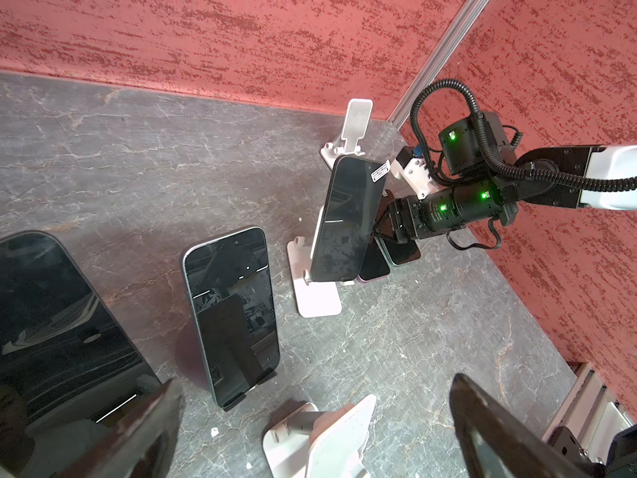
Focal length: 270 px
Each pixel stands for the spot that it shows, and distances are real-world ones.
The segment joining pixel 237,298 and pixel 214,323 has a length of 2.4 cm.
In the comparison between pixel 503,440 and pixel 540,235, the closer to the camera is pixel 503,440.
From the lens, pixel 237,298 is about 22.5 cm away.
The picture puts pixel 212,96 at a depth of 53.8 cm.
